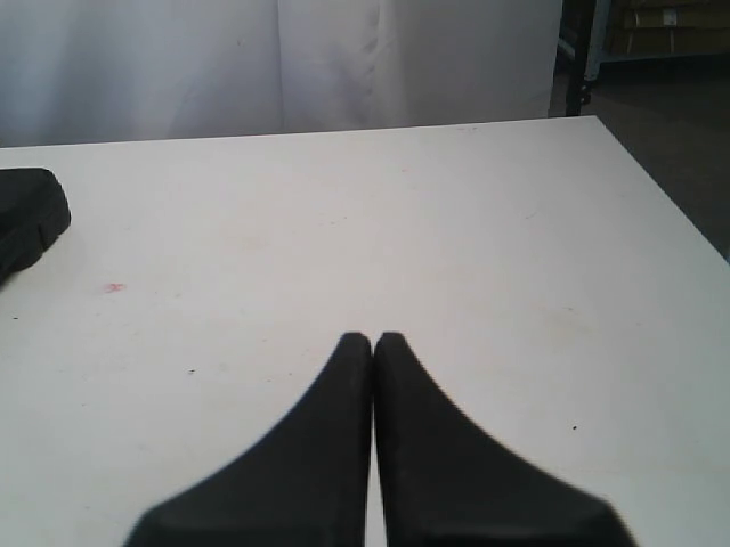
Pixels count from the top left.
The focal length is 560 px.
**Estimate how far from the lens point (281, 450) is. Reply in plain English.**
The estimated depth of point (281, 450) from the camera is 72 mm.

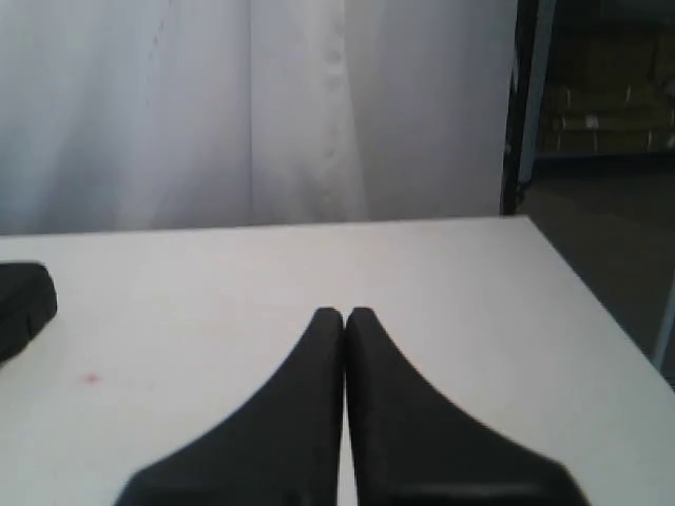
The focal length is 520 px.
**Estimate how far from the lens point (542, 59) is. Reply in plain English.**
The estimated depth of point (542, 59) from the camera is 3053 mm.

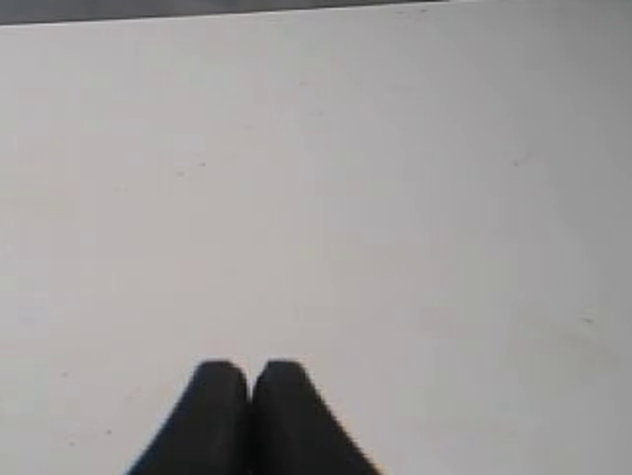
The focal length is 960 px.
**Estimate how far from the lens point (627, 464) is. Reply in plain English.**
The estimated depth of point (627, 464) from the camera is 349 mm.

